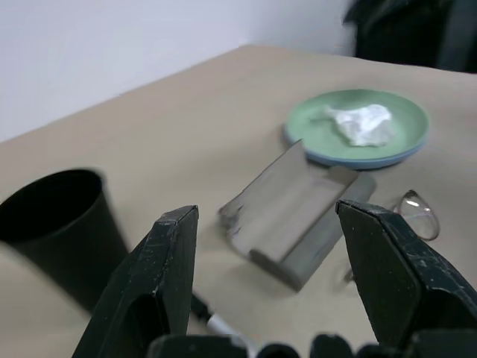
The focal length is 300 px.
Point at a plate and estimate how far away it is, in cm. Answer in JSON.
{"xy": [308, 124], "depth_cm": 43.8}
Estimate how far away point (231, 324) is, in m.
0.23
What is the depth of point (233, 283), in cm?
25.8
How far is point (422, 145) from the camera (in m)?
0.38
